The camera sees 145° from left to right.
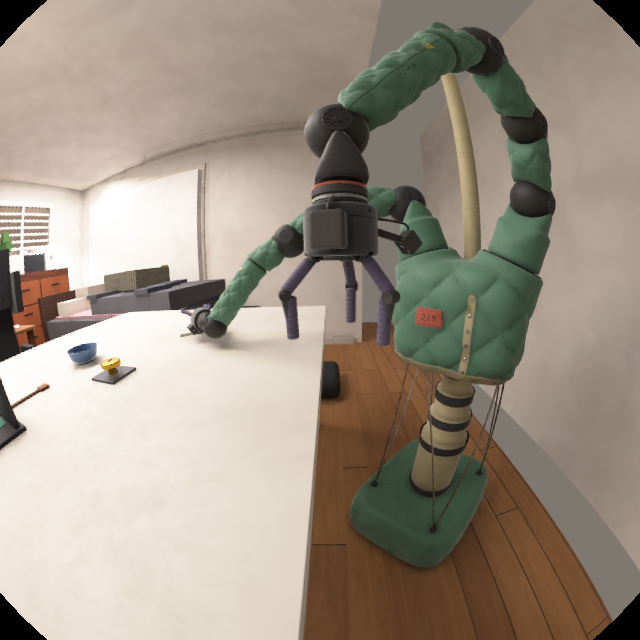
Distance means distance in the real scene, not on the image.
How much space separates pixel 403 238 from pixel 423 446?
690 mm

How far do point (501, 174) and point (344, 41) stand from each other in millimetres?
1498

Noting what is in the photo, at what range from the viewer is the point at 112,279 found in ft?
6.413

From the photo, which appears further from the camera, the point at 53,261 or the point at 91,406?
the point at 53,261

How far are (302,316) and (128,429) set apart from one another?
34.77 inches

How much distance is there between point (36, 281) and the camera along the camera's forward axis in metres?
1.621

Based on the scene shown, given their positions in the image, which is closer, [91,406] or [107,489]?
[107,489]

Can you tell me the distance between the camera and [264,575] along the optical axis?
0.137 metres

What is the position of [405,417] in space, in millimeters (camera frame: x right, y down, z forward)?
(560, 639, 1513)

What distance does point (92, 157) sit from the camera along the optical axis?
1841 mm

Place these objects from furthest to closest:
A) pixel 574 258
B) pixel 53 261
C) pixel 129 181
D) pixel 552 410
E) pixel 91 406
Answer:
pixel 129 181 > pixel 53 261 > pixel 552 410 > pixel 574 258 > pixel 91 406

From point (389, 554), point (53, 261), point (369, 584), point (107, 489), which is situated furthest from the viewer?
point (53, 261)

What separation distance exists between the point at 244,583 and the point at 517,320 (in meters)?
0.592

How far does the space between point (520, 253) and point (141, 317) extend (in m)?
1.714

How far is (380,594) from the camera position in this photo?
45.9cm

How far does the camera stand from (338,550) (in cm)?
66.3

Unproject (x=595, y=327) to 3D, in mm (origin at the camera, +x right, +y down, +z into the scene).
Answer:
(1277, 35, 670)

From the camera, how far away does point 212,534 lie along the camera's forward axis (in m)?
0.174

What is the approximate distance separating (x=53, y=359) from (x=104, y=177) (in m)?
3.962

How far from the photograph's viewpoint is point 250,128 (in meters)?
2.359

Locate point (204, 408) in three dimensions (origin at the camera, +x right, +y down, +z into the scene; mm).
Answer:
(-211, 162, 412)

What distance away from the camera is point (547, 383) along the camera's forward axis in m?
0.999

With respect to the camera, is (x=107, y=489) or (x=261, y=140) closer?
(x=107, y=489)
